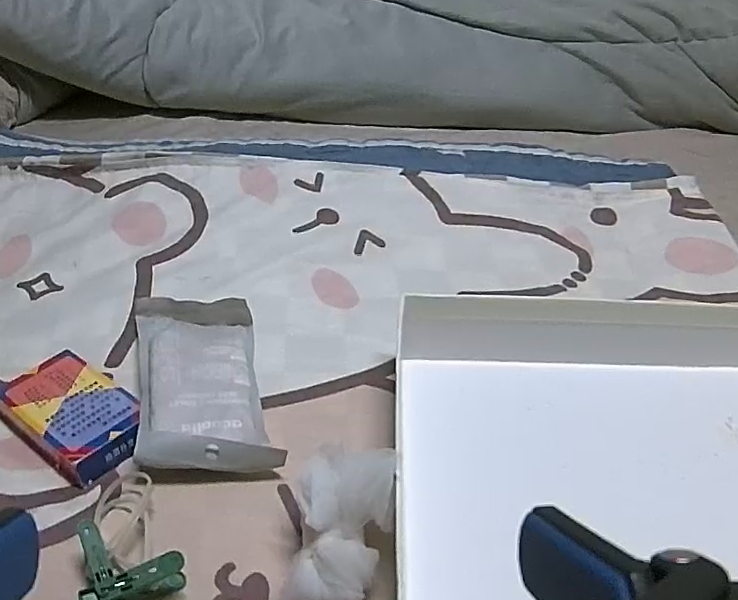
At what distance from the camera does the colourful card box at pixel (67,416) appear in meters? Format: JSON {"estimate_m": 0.403}
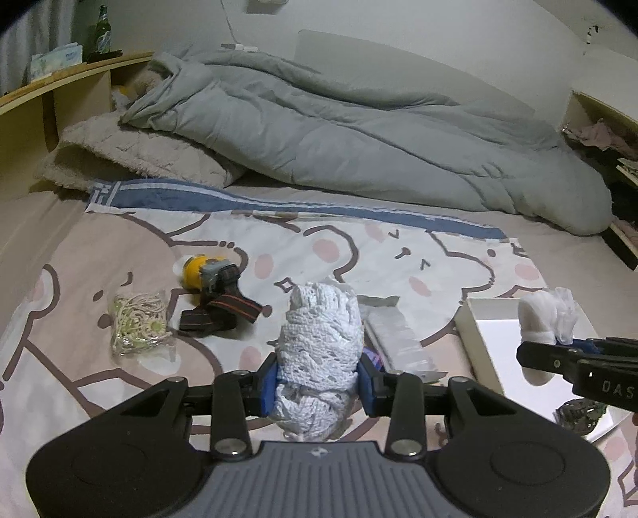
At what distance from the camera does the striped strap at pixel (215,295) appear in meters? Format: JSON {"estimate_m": 0.359}
